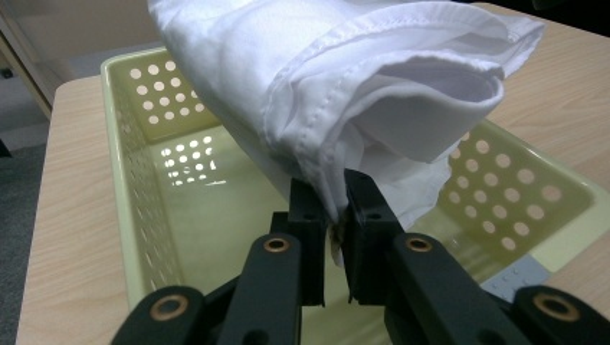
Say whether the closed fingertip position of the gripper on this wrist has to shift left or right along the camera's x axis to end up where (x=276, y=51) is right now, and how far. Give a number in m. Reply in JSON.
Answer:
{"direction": "left", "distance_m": 0.018}

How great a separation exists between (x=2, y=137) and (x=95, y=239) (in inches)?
69.24

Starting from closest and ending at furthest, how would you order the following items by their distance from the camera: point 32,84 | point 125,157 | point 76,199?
point 125,157, point 76,199, point 32,84

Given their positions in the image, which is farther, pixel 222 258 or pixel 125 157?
pixel 222 258

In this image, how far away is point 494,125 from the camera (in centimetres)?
18.9

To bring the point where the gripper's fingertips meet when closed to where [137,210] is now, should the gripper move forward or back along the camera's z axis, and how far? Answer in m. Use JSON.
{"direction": "forward", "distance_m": 0.042}

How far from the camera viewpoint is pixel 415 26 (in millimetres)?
93

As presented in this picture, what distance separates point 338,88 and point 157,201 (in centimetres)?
18.8

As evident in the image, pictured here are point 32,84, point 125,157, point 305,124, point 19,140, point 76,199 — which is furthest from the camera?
point 19,140

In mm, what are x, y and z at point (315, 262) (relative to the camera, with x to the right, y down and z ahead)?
(3, 23, 79)

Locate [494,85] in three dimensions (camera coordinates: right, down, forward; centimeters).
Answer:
(5.9, -2.7, 9.7)

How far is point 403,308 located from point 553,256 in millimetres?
96

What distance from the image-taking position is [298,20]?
10.1cm

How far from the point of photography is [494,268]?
8.21 inches

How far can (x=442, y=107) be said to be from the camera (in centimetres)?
9.7

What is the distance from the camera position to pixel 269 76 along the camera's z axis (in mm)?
93

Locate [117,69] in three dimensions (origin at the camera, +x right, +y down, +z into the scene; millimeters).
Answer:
(-157, -86, 259)

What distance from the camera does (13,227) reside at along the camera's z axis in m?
1.078

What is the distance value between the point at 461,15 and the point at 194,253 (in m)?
0.204

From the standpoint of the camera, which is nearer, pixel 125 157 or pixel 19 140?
pixel 125 157

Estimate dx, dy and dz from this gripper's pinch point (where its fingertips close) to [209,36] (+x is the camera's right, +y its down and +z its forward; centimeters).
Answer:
(-4.5, -5.9, 0.3)

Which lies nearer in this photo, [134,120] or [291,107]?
[291,107]

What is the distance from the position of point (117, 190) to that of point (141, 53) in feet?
0.549

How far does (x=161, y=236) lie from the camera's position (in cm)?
18.9

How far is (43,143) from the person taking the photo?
141.3cm

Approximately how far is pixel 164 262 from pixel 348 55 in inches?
5.71

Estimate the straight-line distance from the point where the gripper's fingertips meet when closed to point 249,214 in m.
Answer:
0.142
